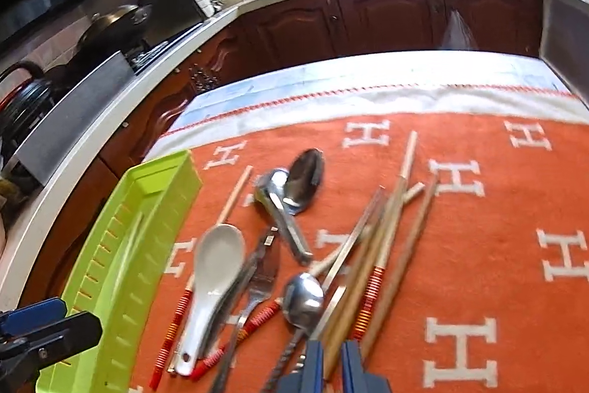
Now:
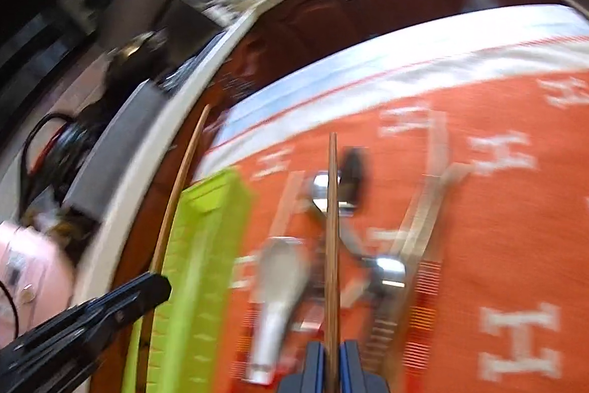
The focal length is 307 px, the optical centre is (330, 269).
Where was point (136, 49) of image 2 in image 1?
[117, 19]
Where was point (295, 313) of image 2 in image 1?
[231, 305]
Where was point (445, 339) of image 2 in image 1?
[387, 344]
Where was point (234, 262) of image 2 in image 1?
[171, 247]
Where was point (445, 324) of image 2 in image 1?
[388, 330]
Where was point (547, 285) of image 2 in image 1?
[491, 301]
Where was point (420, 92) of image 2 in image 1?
[387, 112]
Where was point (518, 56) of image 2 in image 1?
[486, 96]
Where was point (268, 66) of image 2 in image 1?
[236, 65]
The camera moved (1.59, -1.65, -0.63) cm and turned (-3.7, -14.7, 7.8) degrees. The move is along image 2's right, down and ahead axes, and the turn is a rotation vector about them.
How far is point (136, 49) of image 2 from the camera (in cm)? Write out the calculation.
In image 1: (117, 19)
Lens distortion: too large to triangulate
Estimated depth ≈ 55.8 cm
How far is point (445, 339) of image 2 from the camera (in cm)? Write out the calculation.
In image 1: (387, 344)
Lens distortion: too large to triangulate
Estimated depth ≈ 18.0 cm
